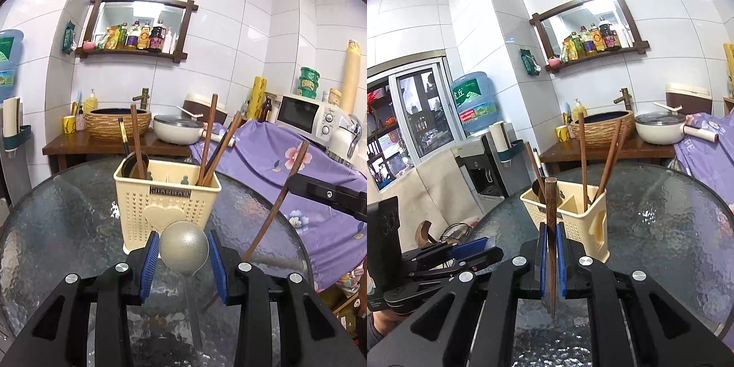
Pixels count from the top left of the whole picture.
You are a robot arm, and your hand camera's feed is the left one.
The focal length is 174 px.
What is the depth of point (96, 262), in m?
0.26
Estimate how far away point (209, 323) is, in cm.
19.9
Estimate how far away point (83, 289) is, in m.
0.06
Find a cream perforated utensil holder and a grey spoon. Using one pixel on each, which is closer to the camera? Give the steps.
Cream perforated utensil holder: at (168, 209), depth: about 23.5 cm
Grey spoon: at (184, 243), depth: about 12.1 cm
Compare the depths: 12.1 < 23.5
Closer: grey spoon
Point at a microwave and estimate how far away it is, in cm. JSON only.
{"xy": [306, 119], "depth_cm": 76.8}
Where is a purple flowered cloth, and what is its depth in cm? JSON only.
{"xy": [284, 164], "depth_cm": 80.9}
